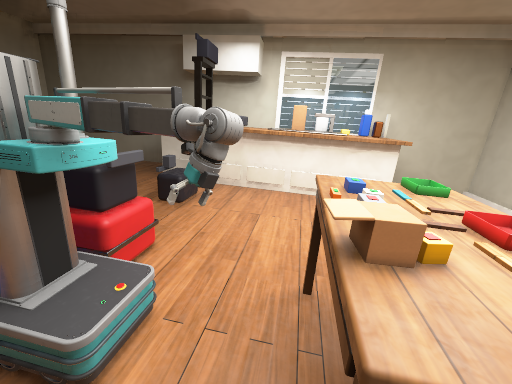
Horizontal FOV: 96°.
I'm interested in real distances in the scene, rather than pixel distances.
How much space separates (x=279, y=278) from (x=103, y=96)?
18.438 feet

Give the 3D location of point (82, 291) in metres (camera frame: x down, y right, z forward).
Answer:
(0.444, -0.774, 1.034)

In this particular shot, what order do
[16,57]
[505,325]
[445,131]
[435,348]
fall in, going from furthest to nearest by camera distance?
1. [445,131]
2. [16,57]
3. [505,325]
4. [435,348]

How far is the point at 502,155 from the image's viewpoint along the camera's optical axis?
3595 millimetres

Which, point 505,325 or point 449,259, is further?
point 449,259

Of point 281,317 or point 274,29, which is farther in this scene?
point 274,29

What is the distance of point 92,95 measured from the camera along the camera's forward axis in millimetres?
5135

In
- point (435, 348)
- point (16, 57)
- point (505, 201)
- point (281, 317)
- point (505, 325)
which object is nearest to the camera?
point (435, 348)

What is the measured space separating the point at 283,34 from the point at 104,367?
4.762m

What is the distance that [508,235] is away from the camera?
581 millimetres

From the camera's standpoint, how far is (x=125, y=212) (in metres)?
1.564

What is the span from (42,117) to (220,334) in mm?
1183

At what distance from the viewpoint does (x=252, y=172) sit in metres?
3.682

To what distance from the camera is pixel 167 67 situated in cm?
465.2

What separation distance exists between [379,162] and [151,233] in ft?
10.072

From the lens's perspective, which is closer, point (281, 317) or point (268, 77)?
point (281, 317)

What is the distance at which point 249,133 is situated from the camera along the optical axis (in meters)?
3.552

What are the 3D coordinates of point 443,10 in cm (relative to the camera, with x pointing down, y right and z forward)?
(-252.3, 260.7, 322.5)

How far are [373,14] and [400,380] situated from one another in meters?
4.601

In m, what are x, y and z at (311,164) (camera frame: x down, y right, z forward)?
(-0.415, 0.837, 3.500)

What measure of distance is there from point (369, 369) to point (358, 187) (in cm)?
81.0

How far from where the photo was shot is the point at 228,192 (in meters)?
3.478

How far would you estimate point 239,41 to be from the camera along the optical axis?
3.891 m
